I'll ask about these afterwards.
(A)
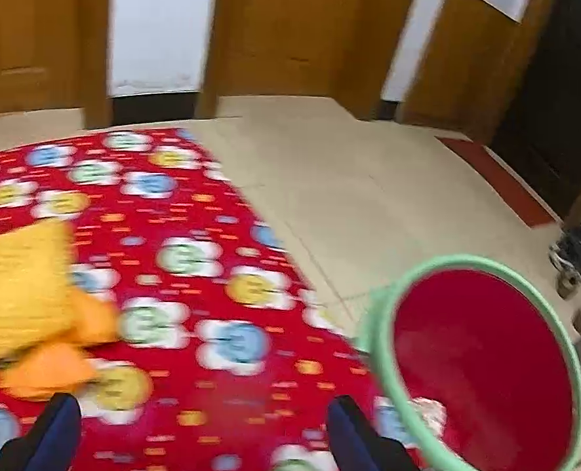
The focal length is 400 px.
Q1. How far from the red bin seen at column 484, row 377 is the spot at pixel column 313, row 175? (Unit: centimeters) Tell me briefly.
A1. ~113.9 cm

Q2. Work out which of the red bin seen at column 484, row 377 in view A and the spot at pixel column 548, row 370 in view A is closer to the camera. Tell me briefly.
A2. The spot at pixel column 548, row 370 in view A is nearer.

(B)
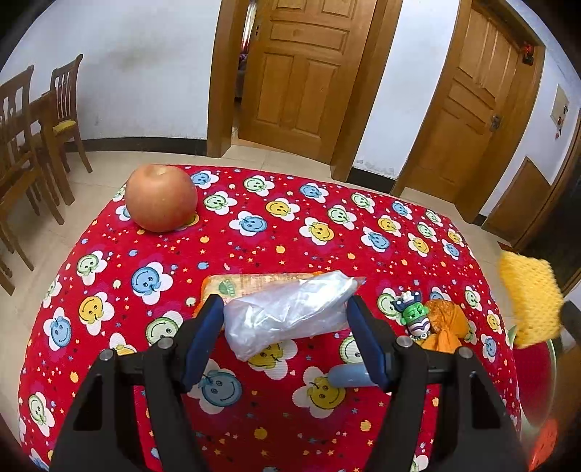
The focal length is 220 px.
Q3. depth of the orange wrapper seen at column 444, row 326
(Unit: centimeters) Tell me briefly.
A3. About 16.0 cm.

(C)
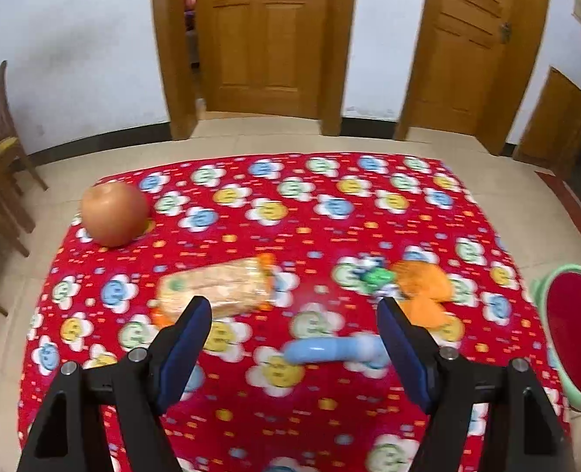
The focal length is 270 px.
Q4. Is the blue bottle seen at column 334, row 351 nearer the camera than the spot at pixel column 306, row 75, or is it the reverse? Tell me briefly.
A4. The blue bottle seen at column 334, row 351, it seems.

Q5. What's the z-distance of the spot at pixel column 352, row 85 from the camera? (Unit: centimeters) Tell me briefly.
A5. About 122.2 cm.

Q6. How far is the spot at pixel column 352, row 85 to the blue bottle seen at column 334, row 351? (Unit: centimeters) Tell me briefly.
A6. Just about 140.0 cm.

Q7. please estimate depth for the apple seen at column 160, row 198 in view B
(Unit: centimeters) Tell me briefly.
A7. Roughly 17.5 cm from the viewpoint.

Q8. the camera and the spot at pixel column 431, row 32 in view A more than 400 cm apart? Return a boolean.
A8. False

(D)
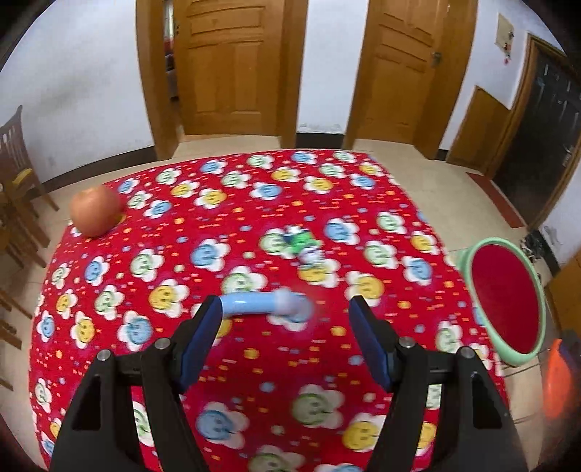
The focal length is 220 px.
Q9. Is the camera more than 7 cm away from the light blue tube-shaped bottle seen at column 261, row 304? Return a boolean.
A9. True

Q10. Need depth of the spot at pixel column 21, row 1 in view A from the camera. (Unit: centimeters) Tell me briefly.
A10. The depth is 106.0 cm.

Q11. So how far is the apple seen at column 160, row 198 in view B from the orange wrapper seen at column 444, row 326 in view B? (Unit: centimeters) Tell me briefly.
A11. Just about 28.7 cm.

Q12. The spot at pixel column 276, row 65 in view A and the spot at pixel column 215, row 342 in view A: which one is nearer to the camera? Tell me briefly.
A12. The nearer one is the spot at pixel column 215, row 342 in view A.

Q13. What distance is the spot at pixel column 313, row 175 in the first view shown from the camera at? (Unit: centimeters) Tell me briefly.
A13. 149.6 cm or so.

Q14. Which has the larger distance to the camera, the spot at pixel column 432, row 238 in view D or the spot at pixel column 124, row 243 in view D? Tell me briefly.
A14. The spot at pixel column 432, row 238 in view D, I'd say.

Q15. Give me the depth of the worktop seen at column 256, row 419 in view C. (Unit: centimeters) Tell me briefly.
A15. Looks like 15.2 cm.

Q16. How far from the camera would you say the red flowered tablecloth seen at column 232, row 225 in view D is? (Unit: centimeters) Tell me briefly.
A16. Approximately 24.1 cm.

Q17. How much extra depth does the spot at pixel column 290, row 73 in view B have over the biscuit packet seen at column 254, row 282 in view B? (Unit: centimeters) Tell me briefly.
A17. 105.0 cm farther.

